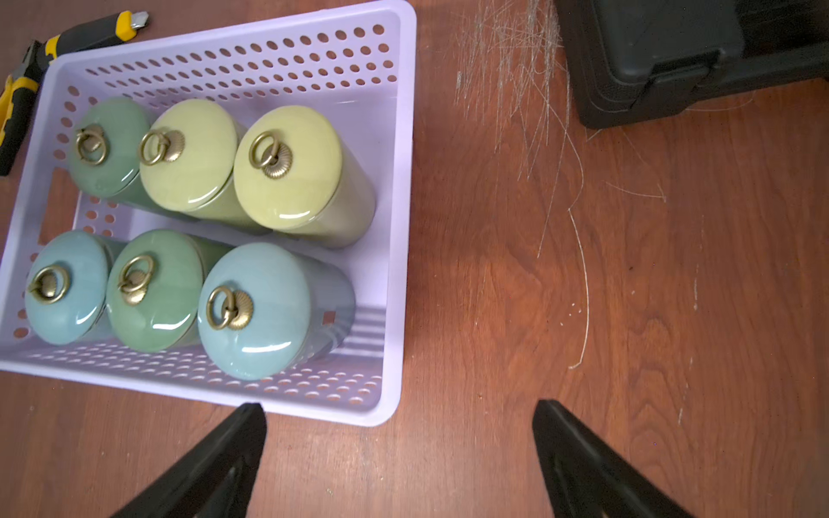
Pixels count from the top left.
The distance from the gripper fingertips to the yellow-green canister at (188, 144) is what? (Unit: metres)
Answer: Approx. 0.217 m.
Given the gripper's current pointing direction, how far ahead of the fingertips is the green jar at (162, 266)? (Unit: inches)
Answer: Approx. 4.2 in.
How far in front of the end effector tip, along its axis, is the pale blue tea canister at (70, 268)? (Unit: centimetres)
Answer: Approx. 11.7 cm.
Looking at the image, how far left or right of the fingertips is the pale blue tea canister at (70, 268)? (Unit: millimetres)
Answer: Left 239 mm.
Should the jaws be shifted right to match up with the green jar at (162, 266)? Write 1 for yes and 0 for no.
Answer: 0
